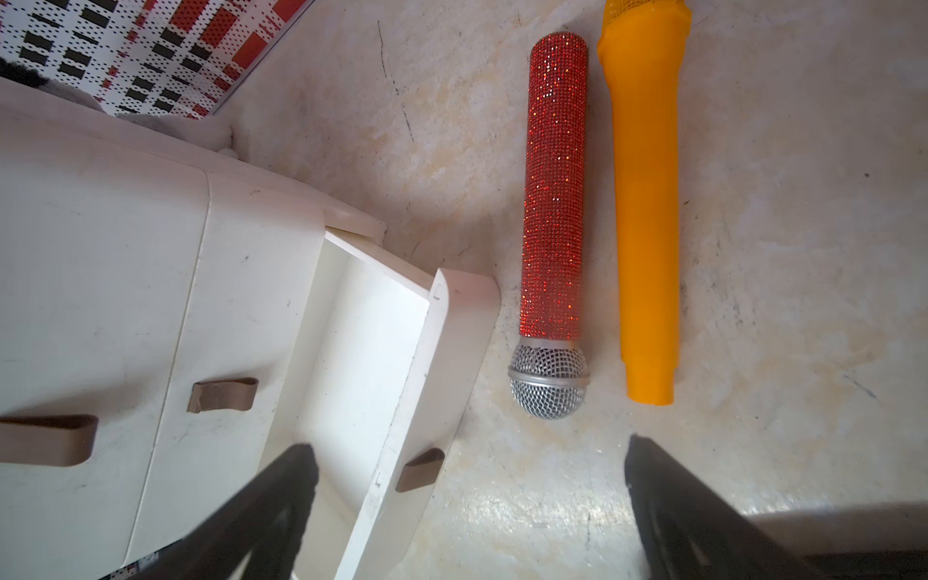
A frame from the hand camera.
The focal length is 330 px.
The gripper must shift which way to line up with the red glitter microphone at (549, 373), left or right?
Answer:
That's right.
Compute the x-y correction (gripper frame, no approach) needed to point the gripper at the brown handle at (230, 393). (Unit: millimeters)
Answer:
Aligning the claw with the brown handle at (230, 393) in gripper coordinates takes 157 mm to the left and 67 mm down.
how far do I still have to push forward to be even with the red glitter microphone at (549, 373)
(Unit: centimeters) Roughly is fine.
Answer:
Approx. 9 cm.
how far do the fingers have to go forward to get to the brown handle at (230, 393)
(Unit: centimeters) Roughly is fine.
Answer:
10 cm or so.
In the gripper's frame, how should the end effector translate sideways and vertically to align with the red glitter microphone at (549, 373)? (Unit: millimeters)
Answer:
In the gripper's frame, pointing the fingers straight at the red glitter microphone at (549, 373) calls for a shift of 47 mm to the right and 42 mm down.
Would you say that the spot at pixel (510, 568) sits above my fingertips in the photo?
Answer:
No.
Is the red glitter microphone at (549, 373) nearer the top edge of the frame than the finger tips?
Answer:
Yes.
